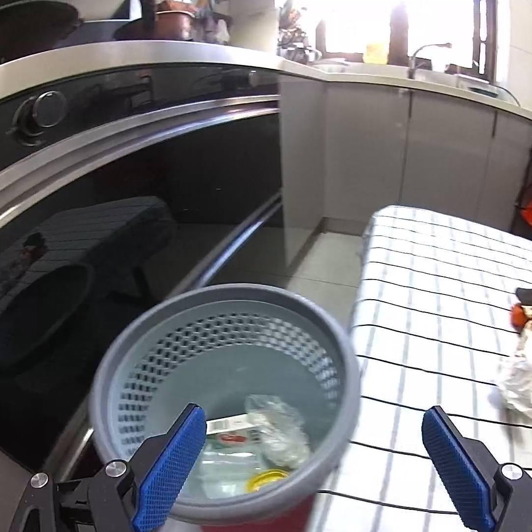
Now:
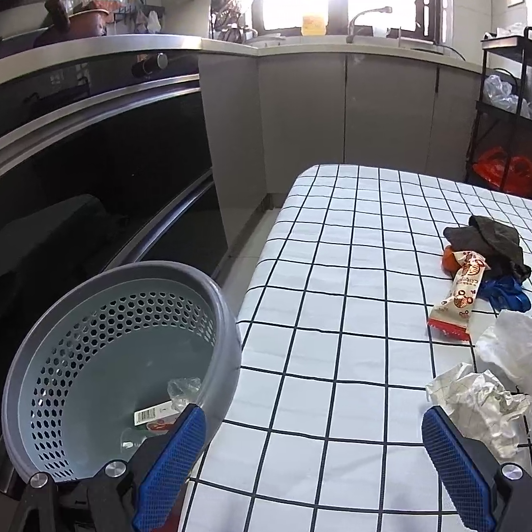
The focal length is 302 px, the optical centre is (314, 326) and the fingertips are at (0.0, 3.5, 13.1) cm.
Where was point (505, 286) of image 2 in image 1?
out of view
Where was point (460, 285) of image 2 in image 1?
[529, 340]
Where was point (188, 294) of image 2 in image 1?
[298, 322]
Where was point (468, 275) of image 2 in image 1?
out of view
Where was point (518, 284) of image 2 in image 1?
out of view
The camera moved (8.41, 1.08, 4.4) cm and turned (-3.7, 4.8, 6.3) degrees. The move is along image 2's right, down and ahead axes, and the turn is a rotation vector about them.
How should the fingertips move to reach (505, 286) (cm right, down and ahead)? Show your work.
Match in image 1: out of view, so can't triangulate
Depth ≈ 26.5 cm
Right of the camera ≈ 19.7 cm
Down from the camera ≈ -4.2 cm
Offset = (right, down, depth) − fingertips = (19.7, -4.2, 26.5) − (0.0, 3.5, 13.1) = (19.7, -7.7, 13.4) cm
Between the fingers? no
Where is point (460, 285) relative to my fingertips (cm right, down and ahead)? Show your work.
Match in image 1: (529, 340)
Lens distortion: too large to triangulate
Depth ≈ 23.8 cm
Right of the camera ≈ 12.6 cm
Down from the camera ≈ -3.5 cm
Offset = (right, down, depth) − fingertips = (12.6, -3.5, 23.8) − (0.0, 3.5, 13.1) = (12.6, -7.0, 10.7) cm
Between the fingers? no
